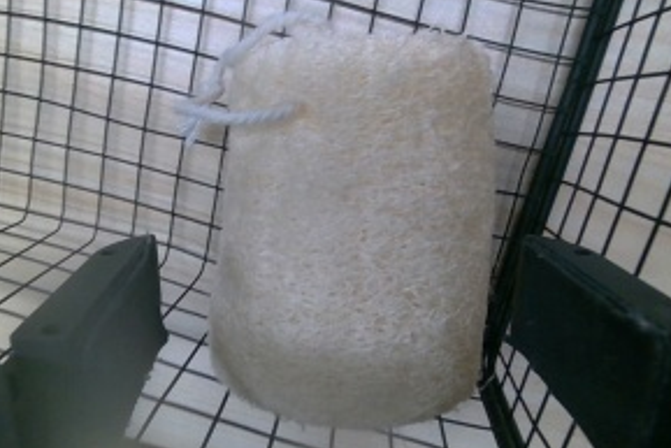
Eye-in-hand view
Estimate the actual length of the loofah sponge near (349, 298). about 0.076 m
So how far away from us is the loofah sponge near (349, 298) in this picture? about 0.098 m
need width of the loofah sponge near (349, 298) about 0.054 m
